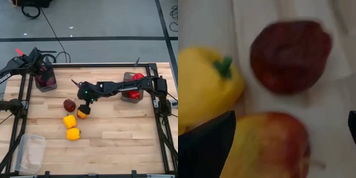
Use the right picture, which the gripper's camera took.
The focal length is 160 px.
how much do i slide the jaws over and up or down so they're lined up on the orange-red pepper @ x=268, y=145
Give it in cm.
Left: 1.8 cm, down: 2.1 cm

